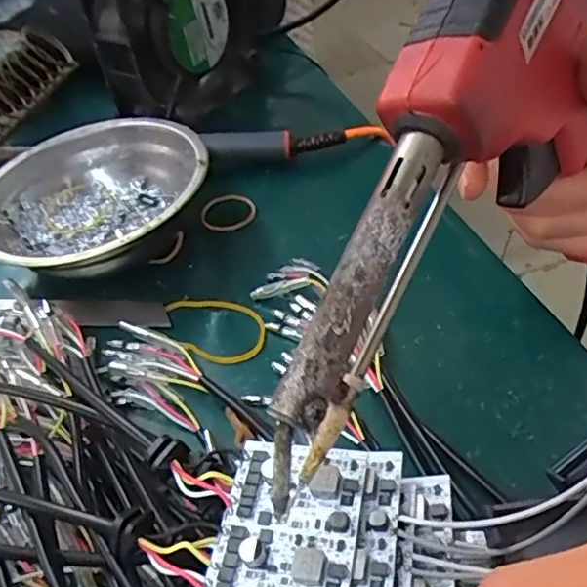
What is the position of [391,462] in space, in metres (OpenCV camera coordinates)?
(0.031, 0.053, 0.183)

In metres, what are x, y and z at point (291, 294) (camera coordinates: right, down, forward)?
(-0.001, 0.001, 0.291)

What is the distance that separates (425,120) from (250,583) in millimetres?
134

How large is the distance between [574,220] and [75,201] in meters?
0.28

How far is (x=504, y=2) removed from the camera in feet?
0.52

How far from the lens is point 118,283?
1.022 ft

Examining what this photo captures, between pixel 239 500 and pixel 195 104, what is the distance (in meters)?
0.35

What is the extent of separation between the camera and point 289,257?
0.32 m

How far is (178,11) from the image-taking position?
0.39 metres

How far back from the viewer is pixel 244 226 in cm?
34.5

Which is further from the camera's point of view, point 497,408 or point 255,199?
point 255,199

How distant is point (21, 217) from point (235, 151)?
0.13m

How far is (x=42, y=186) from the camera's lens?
360 mm

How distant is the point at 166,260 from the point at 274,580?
0.20 meters

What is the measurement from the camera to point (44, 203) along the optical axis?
0.36 m

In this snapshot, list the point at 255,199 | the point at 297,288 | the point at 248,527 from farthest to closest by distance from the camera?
the point at 255,199
the point at 297,288
the point at 248,527

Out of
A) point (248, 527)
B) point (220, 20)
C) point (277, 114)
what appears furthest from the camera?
point (277, 114)

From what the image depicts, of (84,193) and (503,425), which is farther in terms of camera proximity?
(84,193)

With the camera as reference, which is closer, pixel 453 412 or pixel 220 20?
pixel 453 412

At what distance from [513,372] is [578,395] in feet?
0.09

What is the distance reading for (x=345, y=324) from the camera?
146 millimetres

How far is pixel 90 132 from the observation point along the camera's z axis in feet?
1.20

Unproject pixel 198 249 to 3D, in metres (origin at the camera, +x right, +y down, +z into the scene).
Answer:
(-0.053, -0.025, 0.329)
